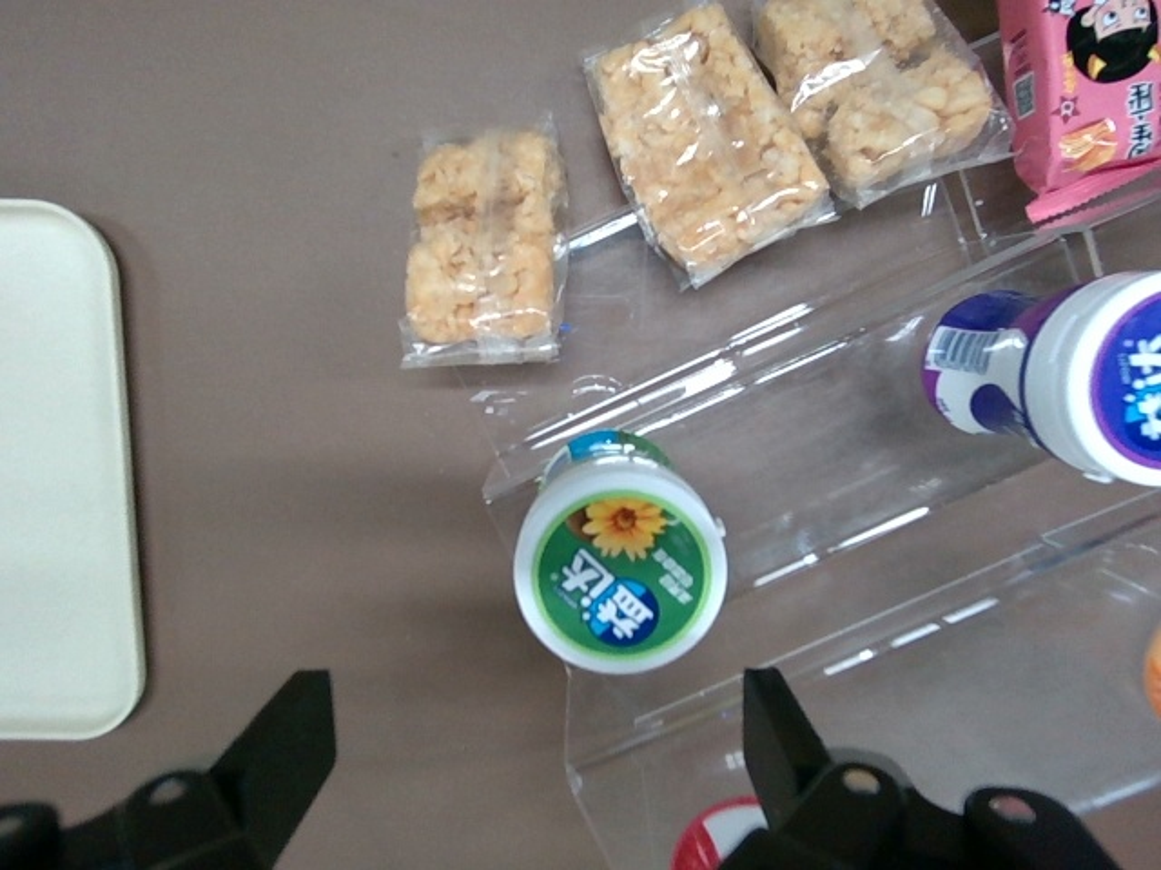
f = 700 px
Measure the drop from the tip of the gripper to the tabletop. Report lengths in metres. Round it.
0.20 m
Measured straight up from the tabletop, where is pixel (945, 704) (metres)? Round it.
0.13 m
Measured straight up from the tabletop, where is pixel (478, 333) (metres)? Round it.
0.06 m
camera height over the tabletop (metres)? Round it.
0.34 m
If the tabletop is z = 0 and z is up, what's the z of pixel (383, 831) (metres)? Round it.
0.00 m
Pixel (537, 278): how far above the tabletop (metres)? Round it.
0.06 m
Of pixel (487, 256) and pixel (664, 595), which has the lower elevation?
Pixel (487, 256)
